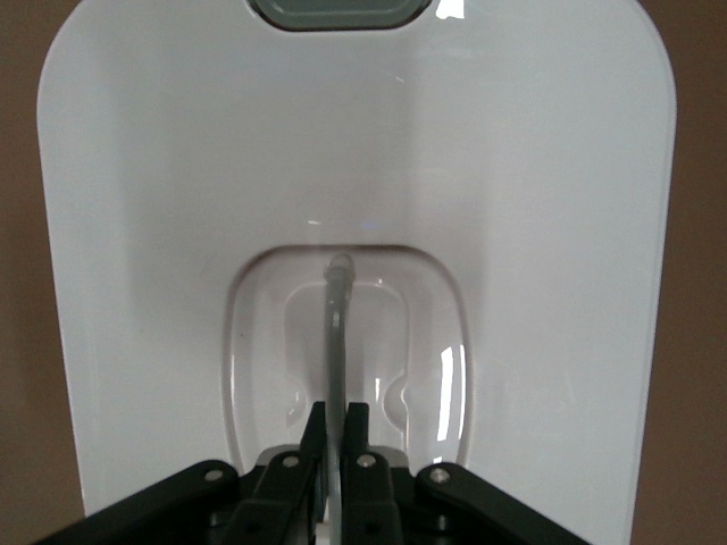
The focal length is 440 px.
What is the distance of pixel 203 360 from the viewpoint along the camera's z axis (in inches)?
7.32

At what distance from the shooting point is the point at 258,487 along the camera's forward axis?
0.106 metres

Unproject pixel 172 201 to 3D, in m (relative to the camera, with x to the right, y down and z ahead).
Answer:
(-0.077, -0.030, 0.173)

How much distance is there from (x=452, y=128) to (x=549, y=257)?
0.061m

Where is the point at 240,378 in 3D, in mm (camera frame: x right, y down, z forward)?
(-54, 43, 189)

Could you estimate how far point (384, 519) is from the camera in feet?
0.291

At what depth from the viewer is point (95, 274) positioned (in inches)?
6.93

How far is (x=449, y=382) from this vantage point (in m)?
0.183

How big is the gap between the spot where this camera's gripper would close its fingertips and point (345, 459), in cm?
4.2

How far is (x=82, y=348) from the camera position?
0.179 meters

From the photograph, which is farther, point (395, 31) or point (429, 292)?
point (429, 292)

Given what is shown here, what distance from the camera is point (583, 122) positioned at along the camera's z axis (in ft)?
0.513

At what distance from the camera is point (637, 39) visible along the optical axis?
15.1 centimetres

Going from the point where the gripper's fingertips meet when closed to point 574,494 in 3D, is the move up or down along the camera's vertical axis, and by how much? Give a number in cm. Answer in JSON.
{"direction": "down", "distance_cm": 3.2}

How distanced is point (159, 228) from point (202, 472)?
10.3 cm

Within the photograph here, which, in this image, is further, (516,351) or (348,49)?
(516,351)

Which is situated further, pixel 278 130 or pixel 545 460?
pixel 545 460

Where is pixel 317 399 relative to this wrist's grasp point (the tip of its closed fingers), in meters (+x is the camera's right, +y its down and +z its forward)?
(-0.011, -0.011, 0.022)

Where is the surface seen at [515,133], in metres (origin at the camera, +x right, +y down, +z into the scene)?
(0.054, -0.052, 0.159)

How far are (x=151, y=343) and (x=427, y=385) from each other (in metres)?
0.117

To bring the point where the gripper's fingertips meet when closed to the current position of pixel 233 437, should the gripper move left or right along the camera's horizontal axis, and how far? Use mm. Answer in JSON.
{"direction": "left", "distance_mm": 48}

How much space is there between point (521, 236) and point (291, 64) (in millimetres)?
107

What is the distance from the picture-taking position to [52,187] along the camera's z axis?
0.166 m

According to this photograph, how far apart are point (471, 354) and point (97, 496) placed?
0.175 m

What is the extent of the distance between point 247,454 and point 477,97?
175mm
